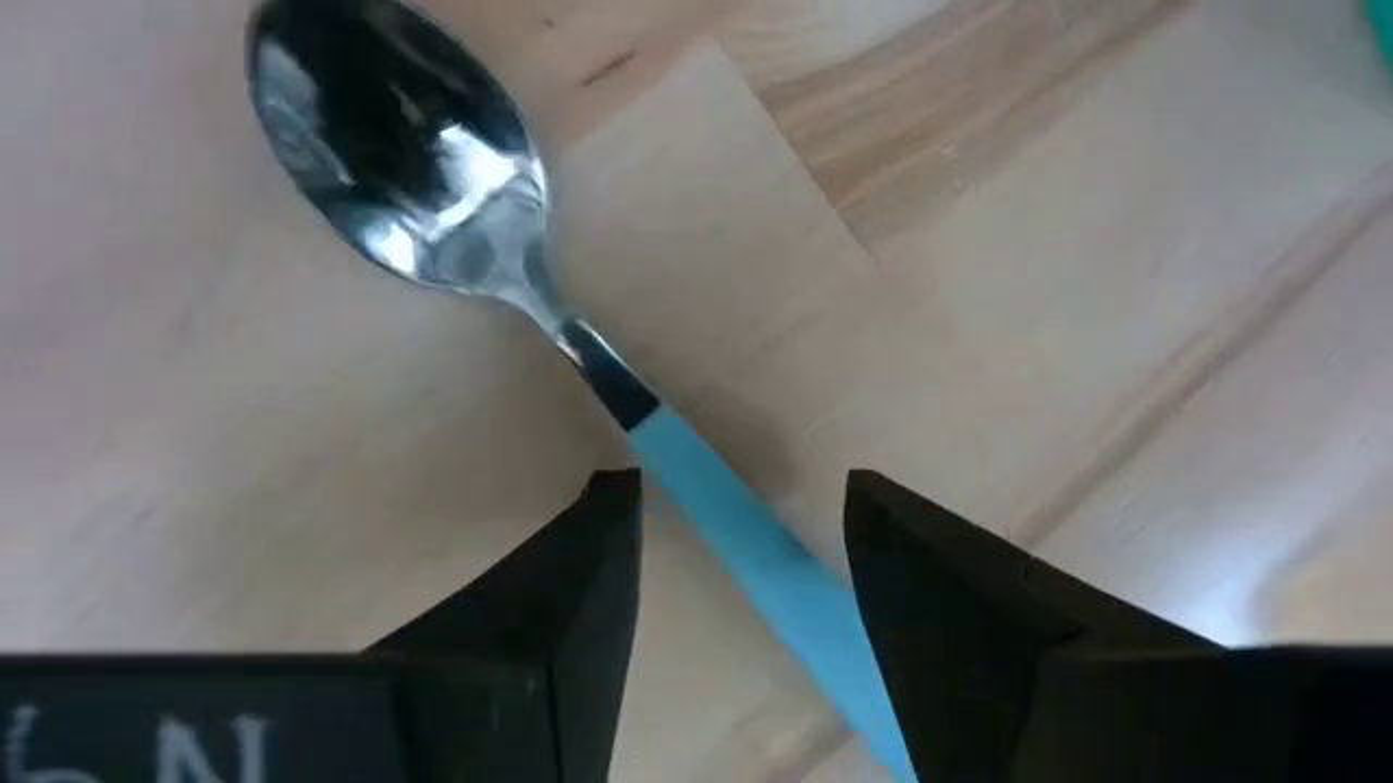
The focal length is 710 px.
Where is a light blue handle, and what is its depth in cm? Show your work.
Position in the image: (799, 597)
Endpoints: (763, 612), (821, 564)
Size in the image = sqrt((821 - 763)**2 + (612 - 564)**2) = 75 px
Actual size ~ 1.2 cm
Distance from the camera = focal length * actual size / size in the image = 710 * 1.2 / 75 = 11.4 cm
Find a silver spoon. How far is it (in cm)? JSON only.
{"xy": [403, 148], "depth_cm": 9.1}
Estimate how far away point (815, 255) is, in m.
0.110
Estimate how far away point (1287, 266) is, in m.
0.130
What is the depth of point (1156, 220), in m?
0.123
